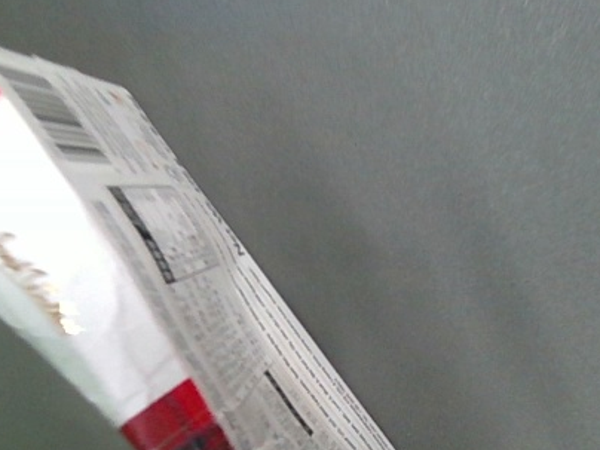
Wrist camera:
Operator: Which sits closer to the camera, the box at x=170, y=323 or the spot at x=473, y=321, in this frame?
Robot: the box at x=170, y=323
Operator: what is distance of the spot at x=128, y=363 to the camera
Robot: 116 mm
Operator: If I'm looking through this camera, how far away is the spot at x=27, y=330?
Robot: 119 mm
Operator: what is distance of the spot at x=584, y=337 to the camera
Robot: 181 mm
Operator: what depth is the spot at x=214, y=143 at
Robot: 200 mm
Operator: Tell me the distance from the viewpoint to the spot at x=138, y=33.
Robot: 201 mm
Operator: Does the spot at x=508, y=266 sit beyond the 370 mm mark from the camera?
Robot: no
